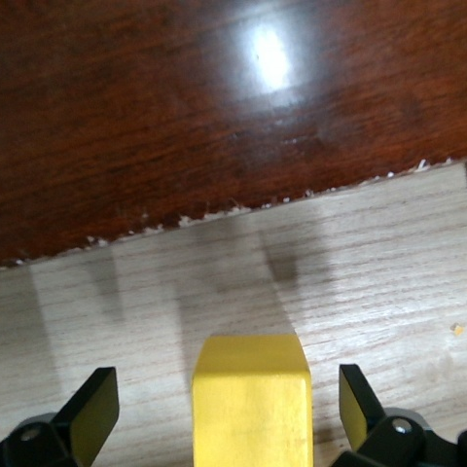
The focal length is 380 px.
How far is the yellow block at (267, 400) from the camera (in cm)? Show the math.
Real size ≈ 4.8 cm
Edges: (192, 400), (311, 400)
Size in the image = 311 − 192 = 119 px
Distance from the camera = focal length × real size / size in the image = 380 × 4.8 / 119 = 15.3 cm
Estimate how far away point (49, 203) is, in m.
0.108
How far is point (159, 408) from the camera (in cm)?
20.0
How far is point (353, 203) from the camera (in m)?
0.193
